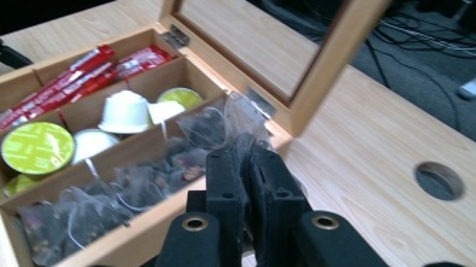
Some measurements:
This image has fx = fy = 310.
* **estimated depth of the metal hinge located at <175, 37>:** 34.8 centimeters.
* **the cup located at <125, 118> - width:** 3.9 centimeters.
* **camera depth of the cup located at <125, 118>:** 28.1 centimeters.
